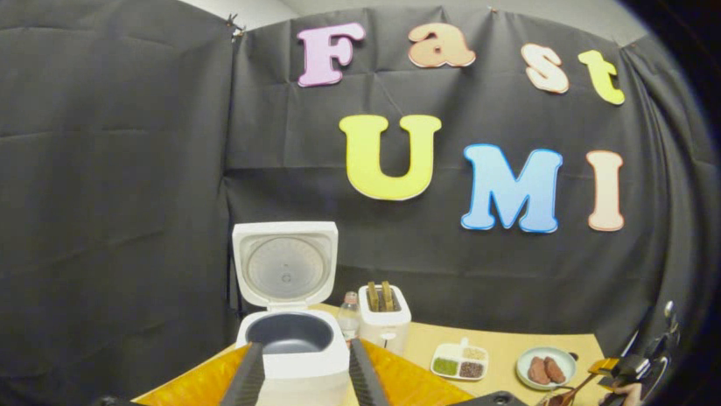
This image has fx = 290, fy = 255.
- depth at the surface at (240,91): 44.5 inches
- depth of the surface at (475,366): 23.8 inches
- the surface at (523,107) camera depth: 31.6 inches
